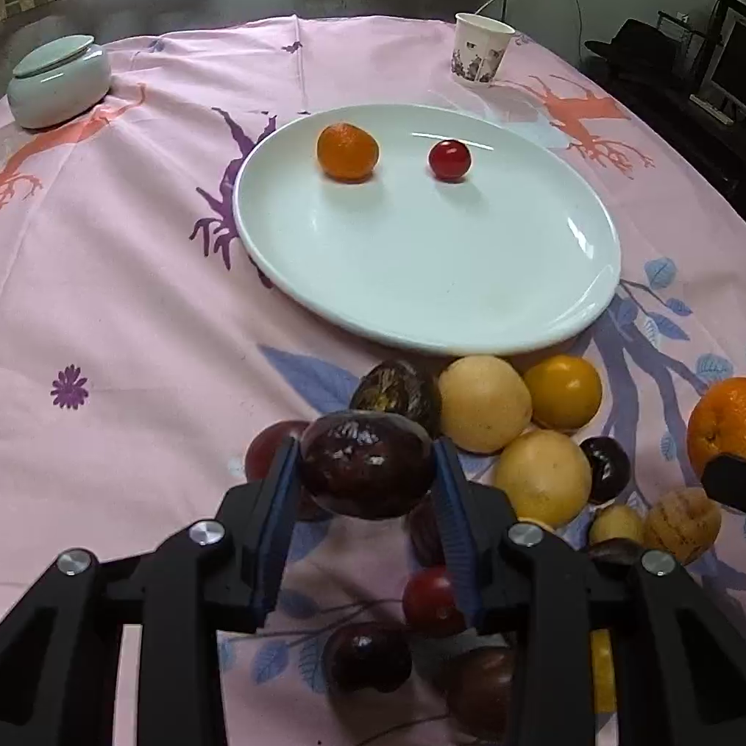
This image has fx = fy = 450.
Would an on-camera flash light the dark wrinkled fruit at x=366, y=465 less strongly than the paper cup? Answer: no
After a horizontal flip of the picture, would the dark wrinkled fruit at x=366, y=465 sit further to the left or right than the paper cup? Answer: right
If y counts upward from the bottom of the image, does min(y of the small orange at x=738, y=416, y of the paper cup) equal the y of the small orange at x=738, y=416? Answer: yes
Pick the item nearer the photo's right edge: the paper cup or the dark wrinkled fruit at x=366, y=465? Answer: the paper cup
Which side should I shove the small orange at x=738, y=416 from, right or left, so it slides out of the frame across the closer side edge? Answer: left
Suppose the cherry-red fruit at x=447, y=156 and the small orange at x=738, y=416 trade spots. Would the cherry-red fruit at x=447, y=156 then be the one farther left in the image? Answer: no
